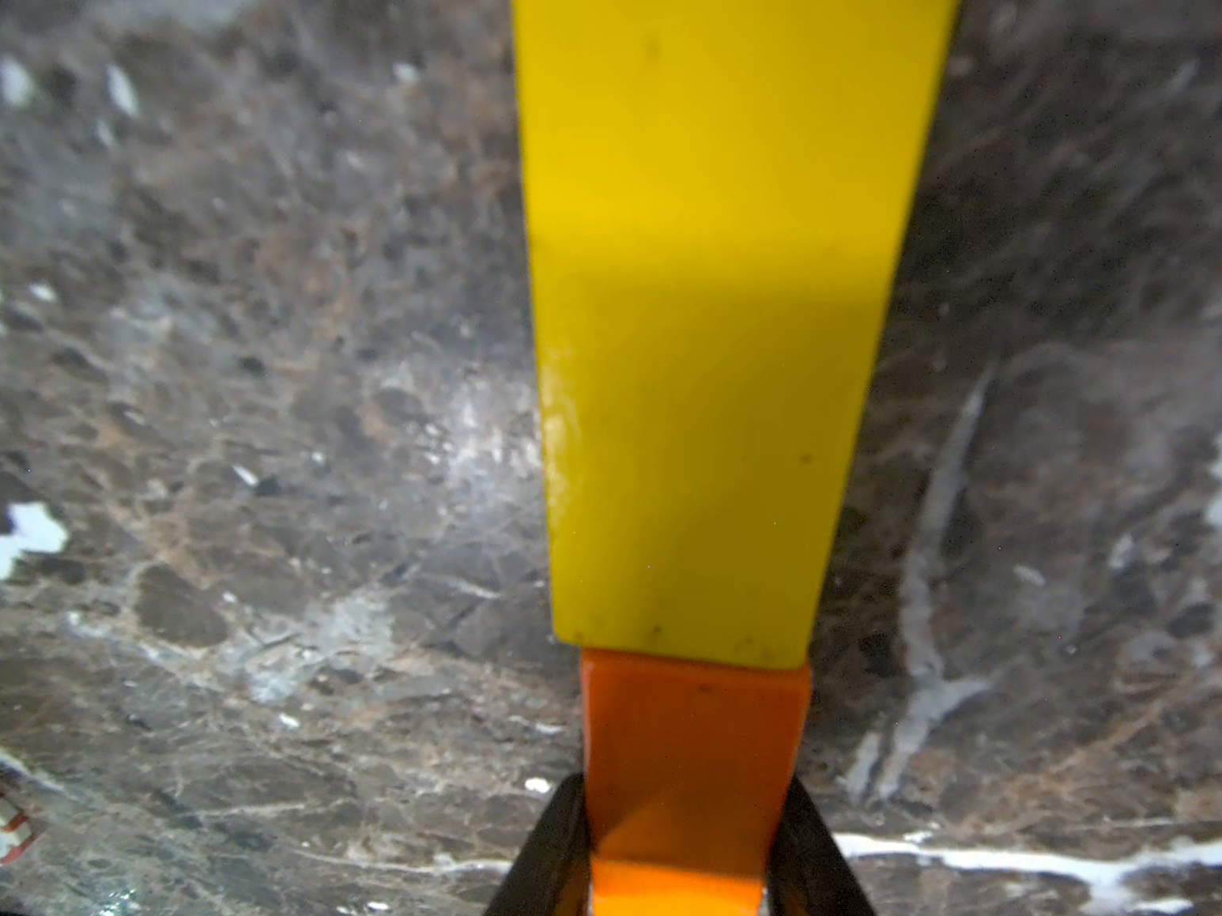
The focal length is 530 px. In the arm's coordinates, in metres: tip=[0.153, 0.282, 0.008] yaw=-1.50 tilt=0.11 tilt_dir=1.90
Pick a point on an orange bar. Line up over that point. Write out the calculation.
Orange bar: pixel (692, 729)
Going straight down, the gripper lands at: (680, 789)
Error right in the picture ≈ 0.002 m
Error up in the picture ≈ 0.032 m
Picture right, in the arm's axes = (cos(yaw), sin(yaw)) = (cos(-1.50), sin(-1.50)) = (0.071, -0.997)
Picture up, in the arm's axes = (-sin(yaw), cos(yaw)) = (0.997, 0.071)
Move = error right * picture right + error up * picture up = 0.002 * (0.071, -0.997) + 0.032 * (0.997, 0.071) = (0.032, 0.000) m
Target = tip + move = (0.153, 0.282) + (0.032, 0.000) = (0.185, 0.282) m
Distance to move = sqrt(0.032^2 + 0.000^2) = 0.032 m
Already lined up (within 0.02 m)? 0.032 >= 0.02, so no
